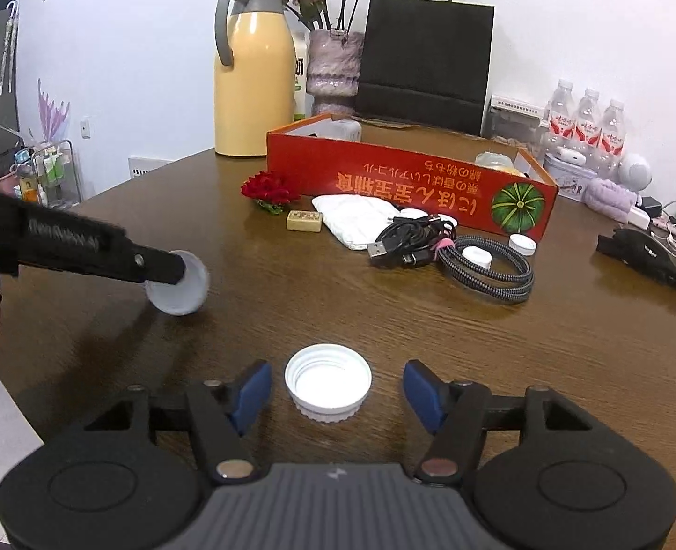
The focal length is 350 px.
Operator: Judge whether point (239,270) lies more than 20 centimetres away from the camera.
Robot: Yes
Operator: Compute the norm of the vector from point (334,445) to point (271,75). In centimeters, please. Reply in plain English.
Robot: Measured in 3D, the distance from point (334,445) to point (271,75) is 52.0 centimetres.
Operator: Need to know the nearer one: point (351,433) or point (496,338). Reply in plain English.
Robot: Measured from the camera, the closer of point (351,433) and point (496,338) is point (351,433).
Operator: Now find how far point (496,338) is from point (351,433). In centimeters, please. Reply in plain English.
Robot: Point (496,338) lies at a distance from point (351,433) of about 12.0 centimetres.
